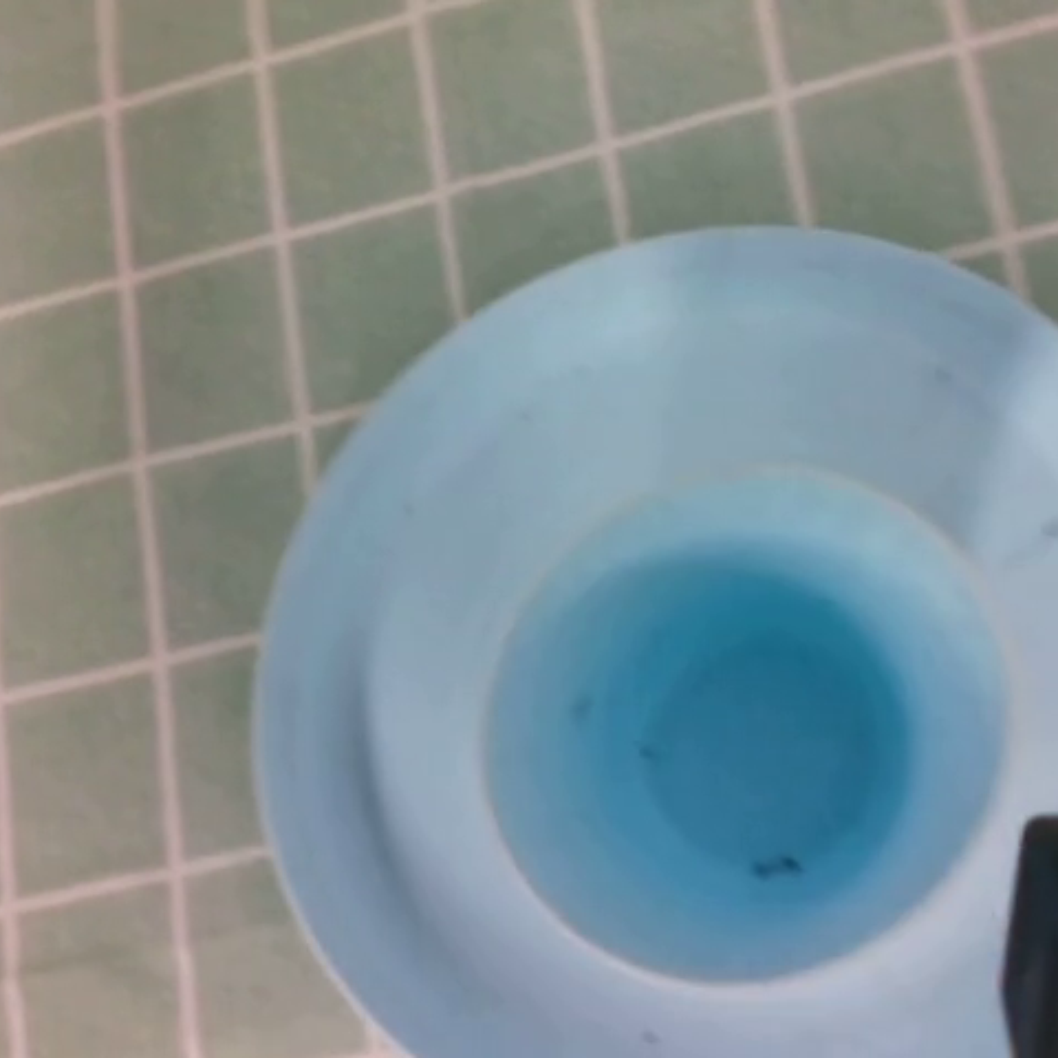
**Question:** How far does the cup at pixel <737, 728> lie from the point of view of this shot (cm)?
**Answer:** It's roughly 29.0 cm from the lens.

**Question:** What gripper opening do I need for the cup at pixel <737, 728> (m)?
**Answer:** I'd estimate 0.113 m.

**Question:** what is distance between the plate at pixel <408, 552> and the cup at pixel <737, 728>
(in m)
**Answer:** My estimate is 0.084 m.

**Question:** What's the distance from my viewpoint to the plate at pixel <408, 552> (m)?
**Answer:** About 0.304 m from the camera.

